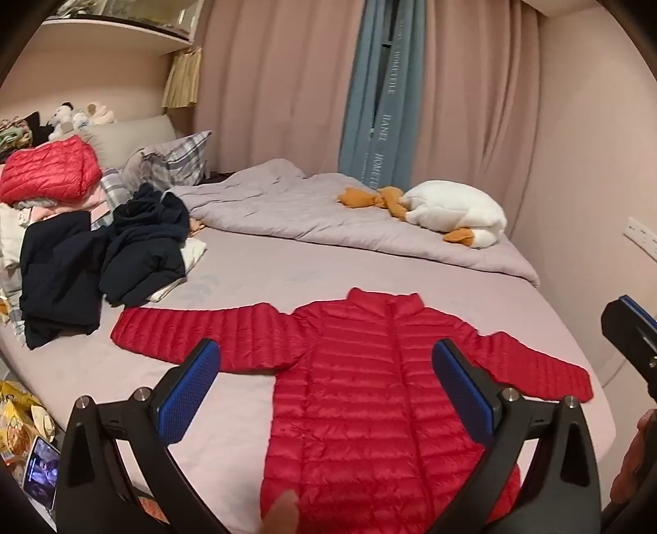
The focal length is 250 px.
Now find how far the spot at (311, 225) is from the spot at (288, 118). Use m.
roughly 0.895 m
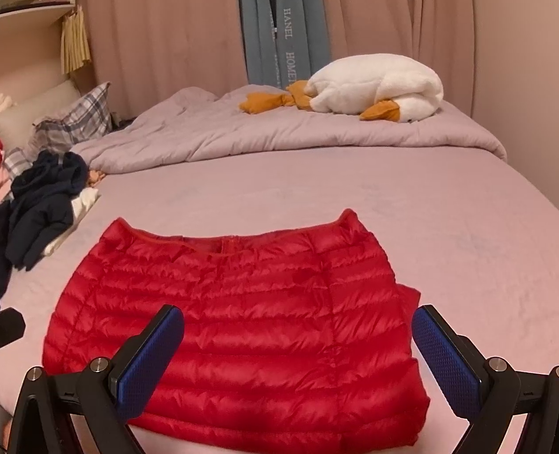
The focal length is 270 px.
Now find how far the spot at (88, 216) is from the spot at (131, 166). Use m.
roughly 0.264 m
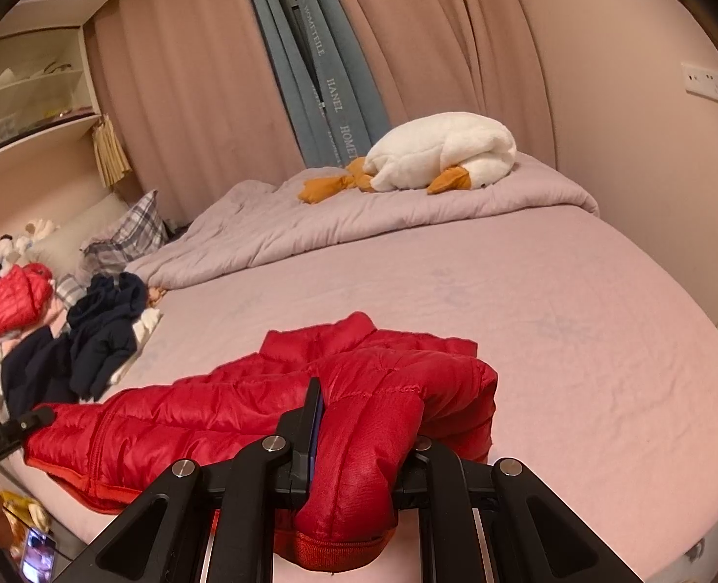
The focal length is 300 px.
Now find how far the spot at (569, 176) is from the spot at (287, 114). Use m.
roughly 1.405 m
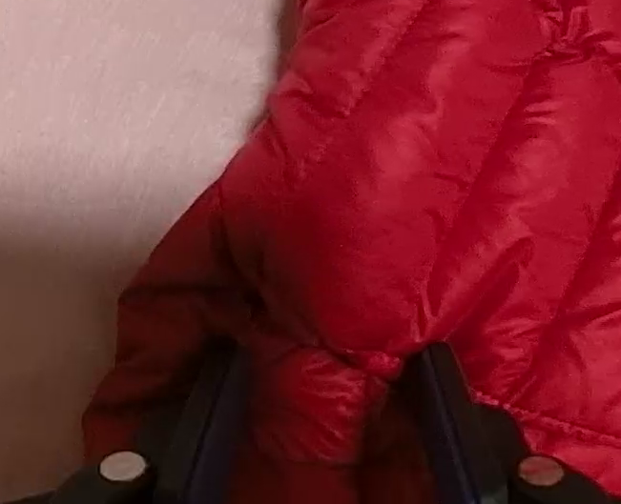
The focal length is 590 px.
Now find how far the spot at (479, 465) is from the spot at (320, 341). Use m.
roughly 0.036 m
